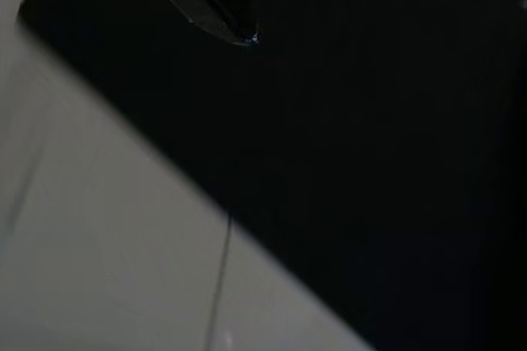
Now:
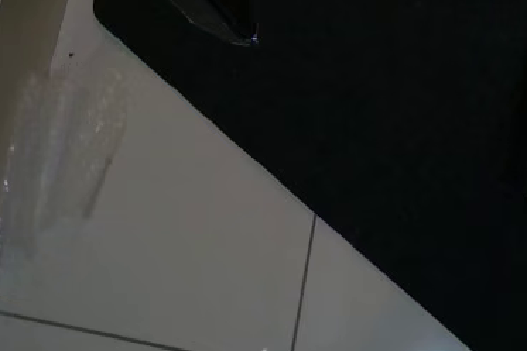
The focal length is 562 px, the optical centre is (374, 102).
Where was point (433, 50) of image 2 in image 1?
[342, 66]
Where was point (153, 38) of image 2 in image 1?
[75, 52]
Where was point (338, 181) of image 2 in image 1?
[249, 192]
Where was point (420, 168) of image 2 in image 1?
[327, 181]
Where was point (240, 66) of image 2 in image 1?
[158, 81]
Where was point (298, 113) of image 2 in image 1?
[213, 127]
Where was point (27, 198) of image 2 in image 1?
out of view
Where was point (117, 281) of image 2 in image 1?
[39, 287]
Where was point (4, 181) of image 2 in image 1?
out of view
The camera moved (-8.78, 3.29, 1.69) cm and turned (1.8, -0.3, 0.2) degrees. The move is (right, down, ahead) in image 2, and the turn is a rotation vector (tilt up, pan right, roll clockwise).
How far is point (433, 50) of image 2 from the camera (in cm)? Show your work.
In image 1: (342, 66)
Lens distortion: small
Without the rotation = (342, 66) rotated by (-1.8, 0.3, -0.2) degrees = (345, 84)
Shift in x = 345 − 433 = -88 px
Pixels from centre = 345 − 374 = -29 px
Depth = (focal length × move right − pixels from centre × move ahead) / shift = (562 × (-8.78) − (-29) × 1.69) / (-88) = (-4934.36 − (-49.01)) / (-88) = -4885.35 / (-88) = 55.5 cm
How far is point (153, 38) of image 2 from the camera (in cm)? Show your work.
In image 1: (75, 52)
Lens distortion: small
Without the rotation = (75, 52) rotated by (-1.8, 0.3, -0.2) degrees = (79, 71)
Shift in x = 79 − 153 = -74 px
Pixels from centre = 79 − 374 = -295 px
Depth = (focal length × move right − pixels from centre × move ahead) / shift = (562 × (-8.78) − (-295) × 1.69) / (-74) = (-4934.36 − (-498.55)) / (-74) = -4435.81 / (-74) = 59.9 cm
